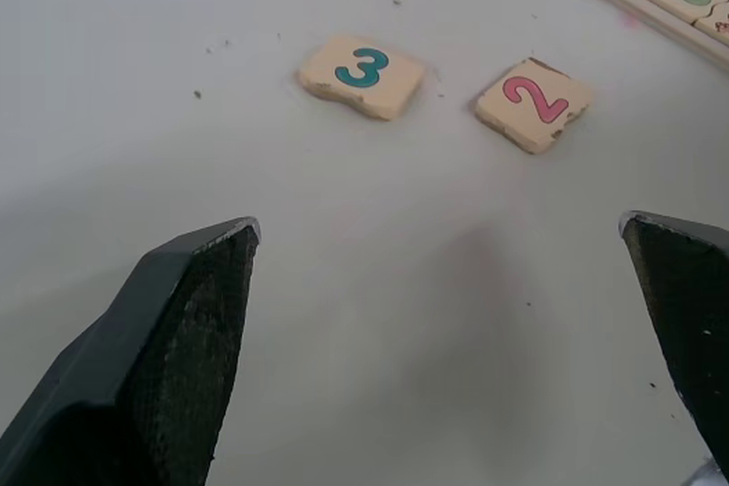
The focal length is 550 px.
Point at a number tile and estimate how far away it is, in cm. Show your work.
Pixel: (537, 100)
Edges: (505, 76), (562, 130)
Size in the image = √((562 − 505)² + (130 − 76)²) = 79 px
Real size ≈ 2.6 cm
Depth = focal length × real size / size in the image = 550 × 2.6 / 79 = 18.1 cm
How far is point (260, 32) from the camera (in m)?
0.185
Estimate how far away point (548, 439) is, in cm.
11.4
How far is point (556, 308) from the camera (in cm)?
13.3
